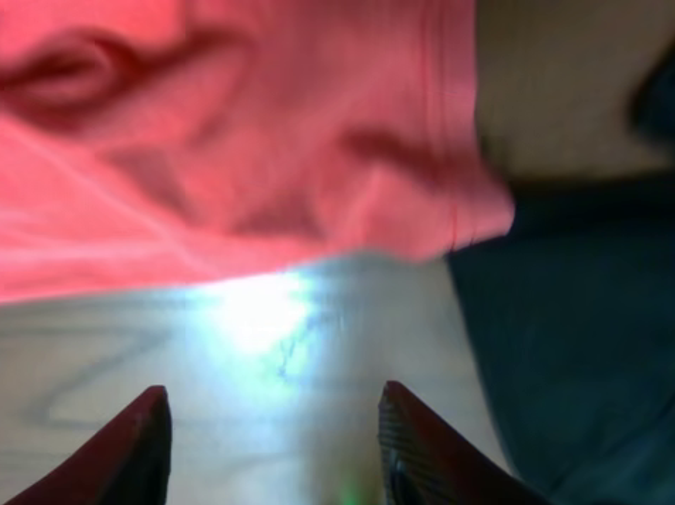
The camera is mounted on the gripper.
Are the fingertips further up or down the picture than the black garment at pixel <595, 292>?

Down

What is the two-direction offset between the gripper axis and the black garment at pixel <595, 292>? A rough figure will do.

5 inches to the right / 1 inch down

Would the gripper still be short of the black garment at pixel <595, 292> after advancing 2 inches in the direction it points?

Yes

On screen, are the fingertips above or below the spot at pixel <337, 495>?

Above

